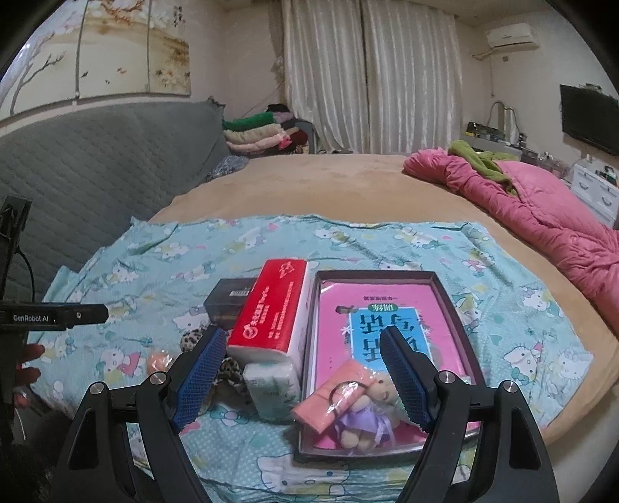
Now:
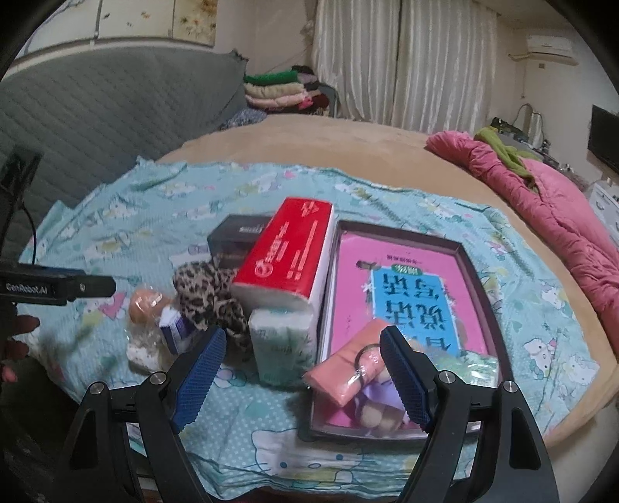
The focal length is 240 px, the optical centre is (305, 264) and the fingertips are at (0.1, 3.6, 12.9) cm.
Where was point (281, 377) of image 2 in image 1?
[275, 414]
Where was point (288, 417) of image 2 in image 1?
[284, 444]
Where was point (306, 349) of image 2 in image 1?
[289, 392]
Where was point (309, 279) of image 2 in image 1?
[287, 336]
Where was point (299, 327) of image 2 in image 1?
[282, 376]
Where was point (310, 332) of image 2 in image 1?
[290, 378]
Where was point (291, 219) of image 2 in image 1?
[271, 282]
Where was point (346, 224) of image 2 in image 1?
[325, 273]
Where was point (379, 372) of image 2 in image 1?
[352, 404]
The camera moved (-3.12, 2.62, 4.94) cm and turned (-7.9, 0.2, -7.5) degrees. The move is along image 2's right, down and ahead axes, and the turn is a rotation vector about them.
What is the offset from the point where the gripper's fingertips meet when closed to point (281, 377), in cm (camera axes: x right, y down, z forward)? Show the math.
Match in image 1: (275, 414)
Lens distortion: too large to triangulate
Depth by eye: about 19.8 cm
Right of the camera: about -2.1 cm
Down from the camera: about 10.2 cm
Offset = (right, down, depth) - fingertips = (-2.1, 10.2, 19.8) - (0.1, 3.6, 12.9) = (-2.2, 6.6, 6.9) cm
Is that point where the fingertips would close? no
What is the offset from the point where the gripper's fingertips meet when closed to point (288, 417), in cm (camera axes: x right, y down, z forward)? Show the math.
Match in image 1: (284, 444)
Lens distortion: too large to triangulate
Depth by eye: about 18.2 cm
Right of the camera: about -1.5 cm
Down from the camera: about 13.6 cm
Offset = (right, down, depth) - fingertips = (-1.5, 13.6, 18.2) - (0.1, 3.6, 12.9) = (-1.6, 10.0, 5.3) cm
Is that point where the fingertips would close? no
